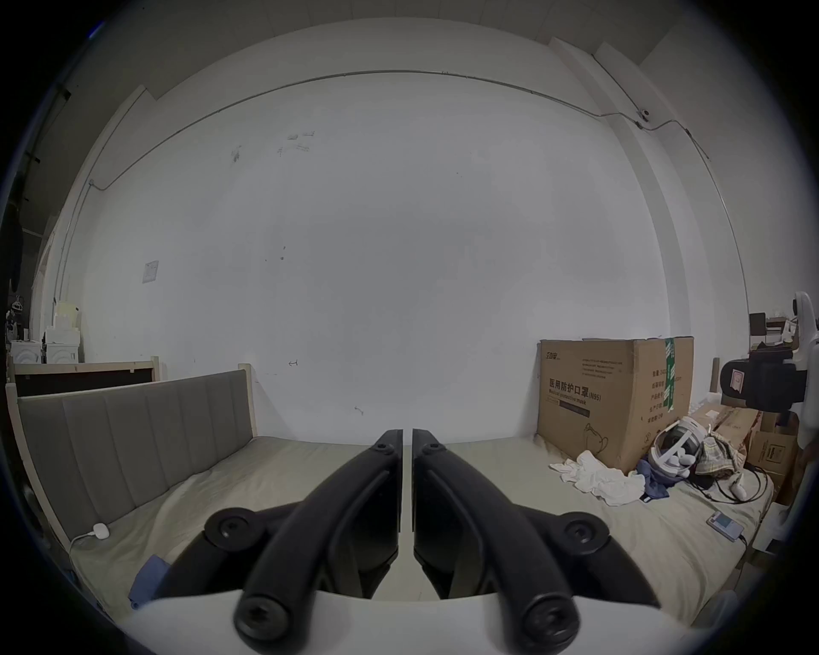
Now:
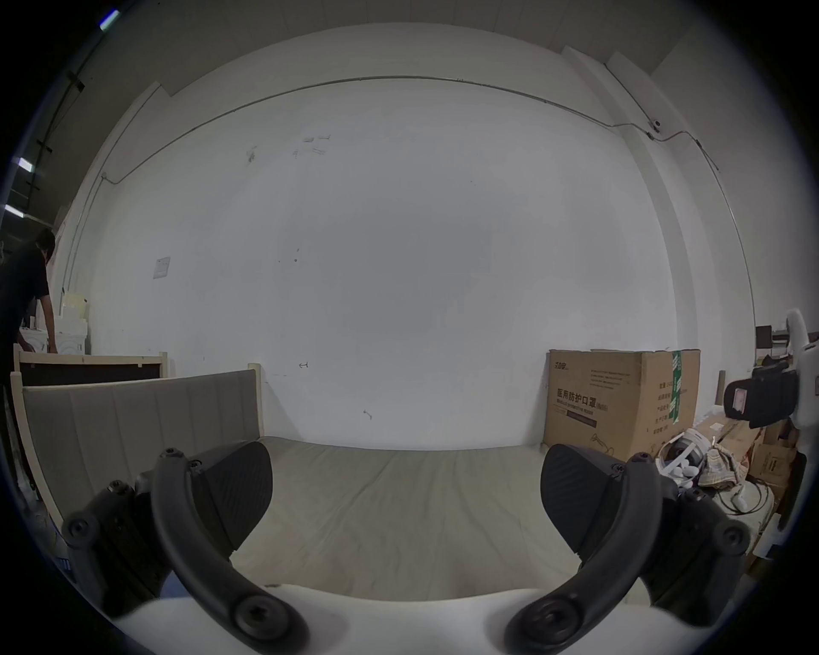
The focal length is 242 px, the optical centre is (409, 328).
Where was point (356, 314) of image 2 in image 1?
[344, 309]
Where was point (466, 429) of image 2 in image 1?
[459, 422]
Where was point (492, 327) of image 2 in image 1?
[481, 319]
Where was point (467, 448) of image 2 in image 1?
[460, 441]
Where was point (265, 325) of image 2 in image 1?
[253, 325]
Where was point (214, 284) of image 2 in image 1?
[202, 286]
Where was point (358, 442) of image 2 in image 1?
[350, 439]
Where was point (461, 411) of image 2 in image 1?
[453, 404]
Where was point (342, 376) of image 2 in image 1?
[332, 373]
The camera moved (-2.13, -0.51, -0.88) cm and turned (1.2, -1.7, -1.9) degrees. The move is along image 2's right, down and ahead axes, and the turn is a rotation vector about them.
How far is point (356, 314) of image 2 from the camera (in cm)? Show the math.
In image 1: (344, 309)
Lens distortion: small
With the camera's turn undone = (344, 309) rotated by (-1.2, 1.7, 1.9) degrees = (352, 312)
Parallax in x = 352 − 356 = -4 px, too small to triangulate
Depth ≈ 115.0 cm
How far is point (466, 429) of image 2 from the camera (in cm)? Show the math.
In image 1: (459, 422)
Lens distortion: small
With the camera's turn undone = (459, 422) rotated by (-1.2, 1.7, 1.9) degrees = (464, 430)
Parallax in x = 464 − 466 = -2 px, too small to triangulate
Depth ≈ 111.0 cm
